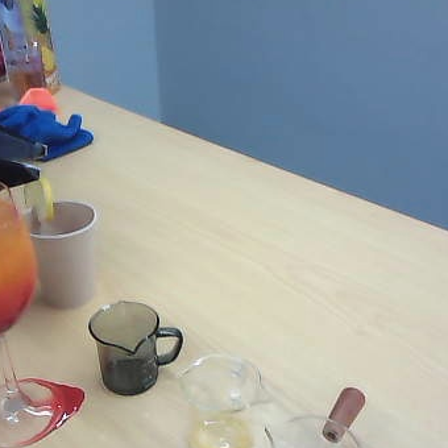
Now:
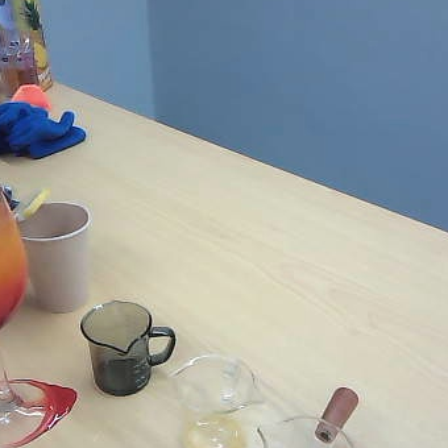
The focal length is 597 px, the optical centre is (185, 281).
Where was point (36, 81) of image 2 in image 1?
[43, 84]
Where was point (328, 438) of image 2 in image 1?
[335, 437]
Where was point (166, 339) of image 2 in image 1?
[173, 339]
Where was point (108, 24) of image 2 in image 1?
[113, 26]
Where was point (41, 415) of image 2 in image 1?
[49, 415]
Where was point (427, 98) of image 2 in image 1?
[432, 98]
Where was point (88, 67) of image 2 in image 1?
[94, 69]
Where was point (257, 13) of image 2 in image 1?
[262, 15]
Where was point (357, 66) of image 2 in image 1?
[362, 67]
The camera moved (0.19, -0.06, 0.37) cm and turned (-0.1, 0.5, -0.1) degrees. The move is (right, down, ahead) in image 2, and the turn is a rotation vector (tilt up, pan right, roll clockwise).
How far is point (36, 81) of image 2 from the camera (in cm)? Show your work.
In image 1: (43, 84)
Lens distortion: small
With the camera's turn undone = (43, 84) rotated by (0.1, -0.5, 0.1) degrees = (38, 82)
Shift in x = 38 - 36 = 2 px, too small to triangulate
Depth ~ 115.5 cm
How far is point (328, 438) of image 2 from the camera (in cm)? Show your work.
In image 1: (335, 437)
Lens distortion: small
With the camera's turn undone = (335, 437) rotated by (0.1, -0.5, 0.1) degrees = (329, 436)
Shift in y = 436 - 438 = -2 px, too small to triangulate
Depth ~ 42.8 cm
